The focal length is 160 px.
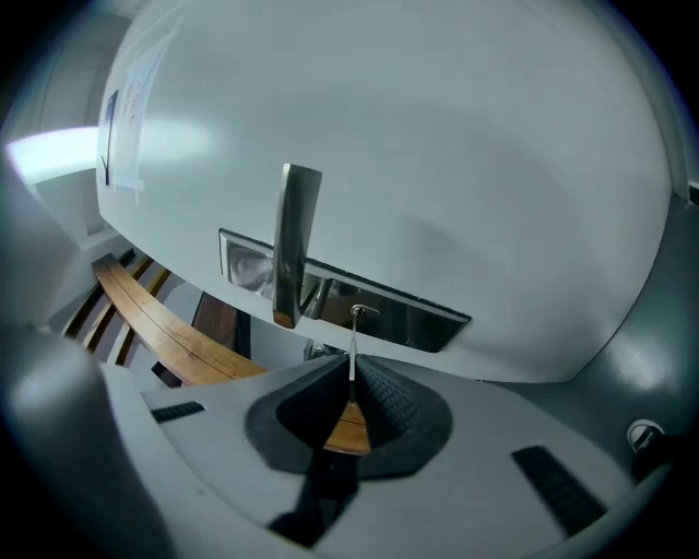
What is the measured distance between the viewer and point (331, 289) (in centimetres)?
20.0

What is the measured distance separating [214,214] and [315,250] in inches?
6.13

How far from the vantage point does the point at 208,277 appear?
0.784 feet

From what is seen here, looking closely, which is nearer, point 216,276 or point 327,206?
point 327,206

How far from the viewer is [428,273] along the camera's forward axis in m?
0.176

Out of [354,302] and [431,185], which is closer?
[431,185]

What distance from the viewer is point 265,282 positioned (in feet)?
0.700

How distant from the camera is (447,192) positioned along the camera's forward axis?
134mm

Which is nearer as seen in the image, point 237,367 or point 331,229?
point 331,229

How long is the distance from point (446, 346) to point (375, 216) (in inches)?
8.66

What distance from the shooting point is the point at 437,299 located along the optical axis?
189 millimetres

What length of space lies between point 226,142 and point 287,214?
0.170m

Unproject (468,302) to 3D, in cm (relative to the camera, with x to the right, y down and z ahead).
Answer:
(15.0, 3.4, 18.5)

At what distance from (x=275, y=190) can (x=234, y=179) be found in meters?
0.062

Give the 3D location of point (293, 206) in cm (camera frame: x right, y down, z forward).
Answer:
(-3.5, -4.2, 9.2)

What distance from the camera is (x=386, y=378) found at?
0.252 feet

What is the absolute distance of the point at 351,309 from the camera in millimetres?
210
